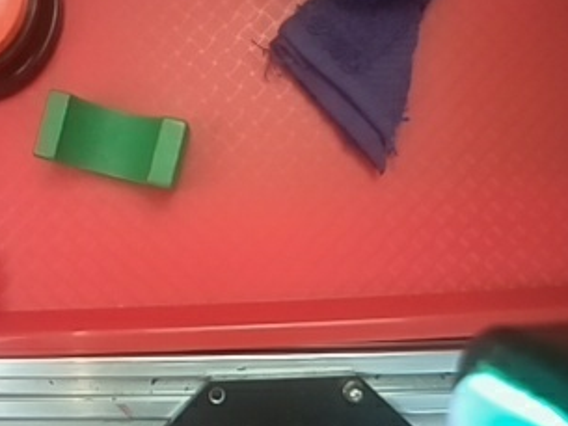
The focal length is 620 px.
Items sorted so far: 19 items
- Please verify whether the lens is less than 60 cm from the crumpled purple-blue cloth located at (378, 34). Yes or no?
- Yes
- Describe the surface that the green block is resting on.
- A red textured surface
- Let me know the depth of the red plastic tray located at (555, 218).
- 30.3 cm
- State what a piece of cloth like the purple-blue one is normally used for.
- It is normally used for wiping or cleaning things.
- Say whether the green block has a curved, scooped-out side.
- Yes, it has a curved side.
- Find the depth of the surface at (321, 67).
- 27.9 cm
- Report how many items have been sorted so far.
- So far, 19 items have been sorted.
